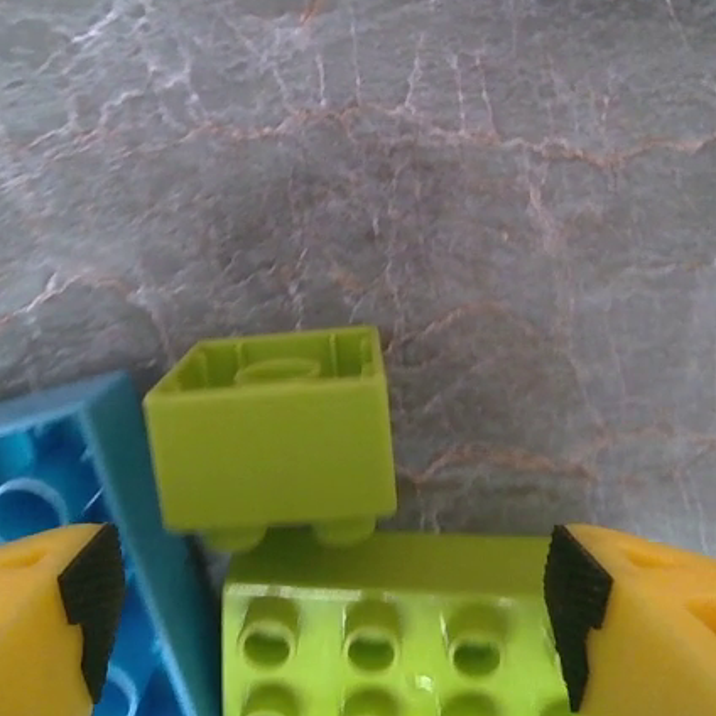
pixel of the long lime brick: (375, 634)
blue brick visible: Yes.
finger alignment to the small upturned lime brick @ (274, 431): 8 millimeters to the left; 21 millimeters up.
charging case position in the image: No charging case in view.
